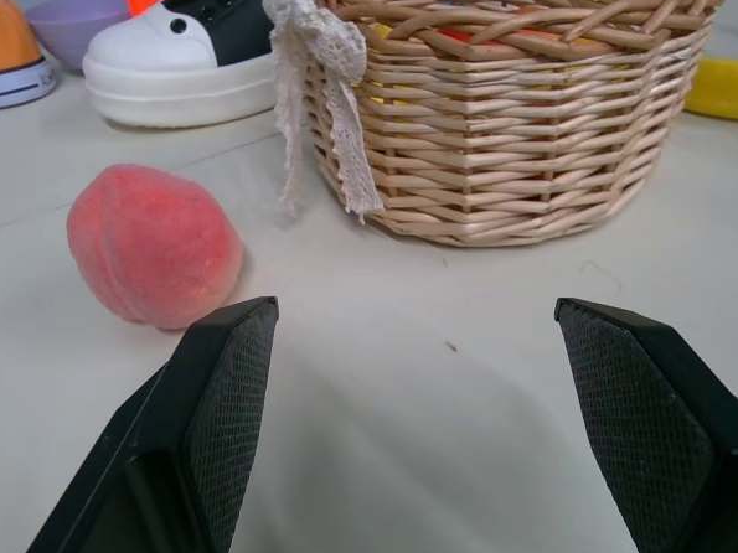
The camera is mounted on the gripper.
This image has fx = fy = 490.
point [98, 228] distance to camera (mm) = 182
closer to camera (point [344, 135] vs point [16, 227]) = point [344, 135]
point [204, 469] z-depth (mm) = 64
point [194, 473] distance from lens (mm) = 61
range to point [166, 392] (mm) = 66
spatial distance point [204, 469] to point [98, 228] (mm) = 149
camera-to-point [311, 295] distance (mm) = 215
